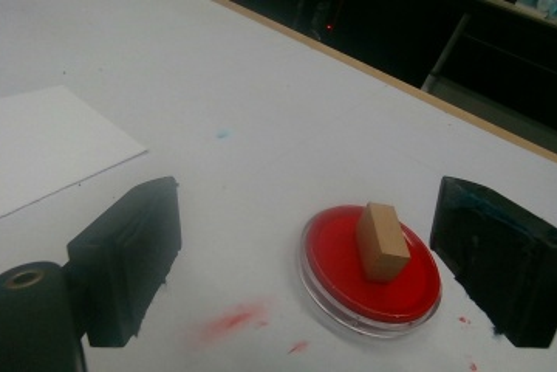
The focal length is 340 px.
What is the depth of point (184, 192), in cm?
20.8
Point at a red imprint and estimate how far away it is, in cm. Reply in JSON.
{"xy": [299, 347], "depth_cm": 15.3}
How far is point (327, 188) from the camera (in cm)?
24.5
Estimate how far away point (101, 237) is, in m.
0.064
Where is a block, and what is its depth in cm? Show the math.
Location: (381, 241)
Endpoints: (368, 205), (392, 279)
Size in pixels = sqrt((392 - 368)^2 + (279 - 205)^2) = 78 px
Physical size ≈ 3.9 cm
Depth = focal length * physical size / size in pixels = 340 * 3.9 / 78 = 17.0 cm
